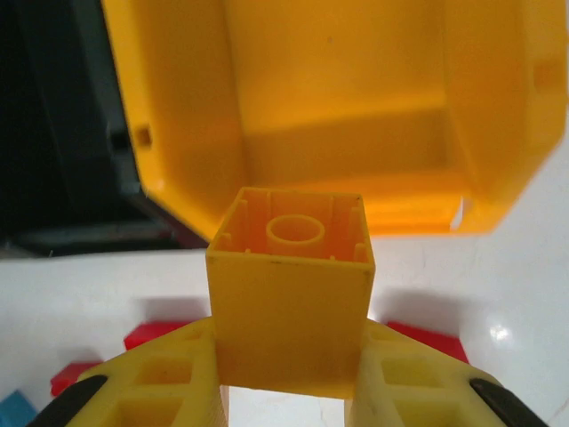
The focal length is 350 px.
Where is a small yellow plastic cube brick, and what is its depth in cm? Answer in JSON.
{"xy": [291, 266], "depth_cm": 6.8}
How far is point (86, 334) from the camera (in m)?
0.251
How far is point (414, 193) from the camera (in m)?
0.132
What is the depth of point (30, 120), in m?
0.192
